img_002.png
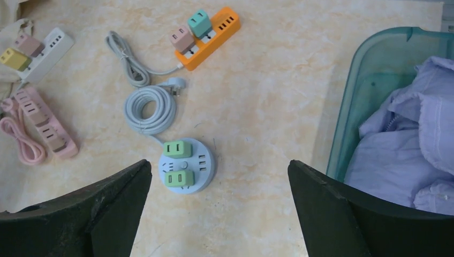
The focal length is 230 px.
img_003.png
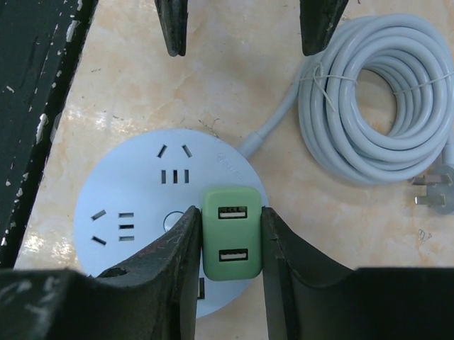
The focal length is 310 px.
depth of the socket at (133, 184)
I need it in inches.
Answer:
6.7
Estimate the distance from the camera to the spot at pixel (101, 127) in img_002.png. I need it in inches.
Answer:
21.1
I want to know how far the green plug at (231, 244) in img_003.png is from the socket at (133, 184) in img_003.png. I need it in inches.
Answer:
2.8
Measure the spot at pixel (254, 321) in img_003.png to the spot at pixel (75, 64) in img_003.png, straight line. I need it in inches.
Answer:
8.0
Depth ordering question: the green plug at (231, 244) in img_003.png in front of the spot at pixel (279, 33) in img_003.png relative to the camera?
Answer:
yes
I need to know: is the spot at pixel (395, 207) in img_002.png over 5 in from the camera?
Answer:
no
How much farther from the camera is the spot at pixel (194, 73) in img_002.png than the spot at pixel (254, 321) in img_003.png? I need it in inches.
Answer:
12.5
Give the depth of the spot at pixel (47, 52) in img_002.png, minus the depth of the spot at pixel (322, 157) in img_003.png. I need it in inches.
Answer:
15.4
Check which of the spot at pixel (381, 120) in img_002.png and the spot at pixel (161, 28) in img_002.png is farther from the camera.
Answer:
spot at pixel (161, 28) in img_002.png
